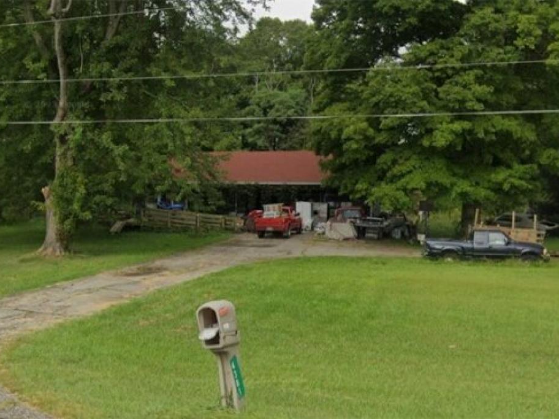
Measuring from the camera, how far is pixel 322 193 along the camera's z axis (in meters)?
47.1

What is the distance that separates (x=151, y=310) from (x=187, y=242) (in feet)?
61.7

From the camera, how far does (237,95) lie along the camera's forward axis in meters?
62.1

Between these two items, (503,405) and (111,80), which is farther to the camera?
(111,80)

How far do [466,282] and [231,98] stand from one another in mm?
20254

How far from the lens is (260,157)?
50740mm

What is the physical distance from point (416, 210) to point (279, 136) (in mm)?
33263

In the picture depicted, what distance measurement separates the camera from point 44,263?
82.4 ft

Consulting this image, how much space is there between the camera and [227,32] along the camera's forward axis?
3134 centimetres

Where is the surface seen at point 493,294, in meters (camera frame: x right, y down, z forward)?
(5.67, 2.27, 18.33)

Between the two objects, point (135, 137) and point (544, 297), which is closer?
point (544, 297)

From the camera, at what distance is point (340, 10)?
119 ft

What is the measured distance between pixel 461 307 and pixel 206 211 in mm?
31273

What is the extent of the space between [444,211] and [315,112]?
8757 millimetres

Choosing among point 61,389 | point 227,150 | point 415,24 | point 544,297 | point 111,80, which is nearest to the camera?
point 61,389

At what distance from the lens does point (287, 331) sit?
13.5 meters

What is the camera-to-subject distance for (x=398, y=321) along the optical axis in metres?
14.5

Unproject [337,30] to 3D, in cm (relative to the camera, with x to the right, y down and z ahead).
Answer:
(297, -916, 3531)

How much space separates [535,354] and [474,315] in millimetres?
3494

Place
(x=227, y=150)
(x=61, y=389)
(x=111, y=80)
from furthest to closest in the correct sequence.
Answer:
(x=227, y=150) → (x=111, y=80) → (x=61, y=389)

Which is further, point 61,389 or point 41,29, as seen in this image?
point 41,29

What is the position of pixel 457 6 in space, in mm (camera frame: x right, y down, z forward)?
(8875, -10129, 34385)

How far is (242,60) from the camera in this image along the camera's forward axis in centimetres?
3567
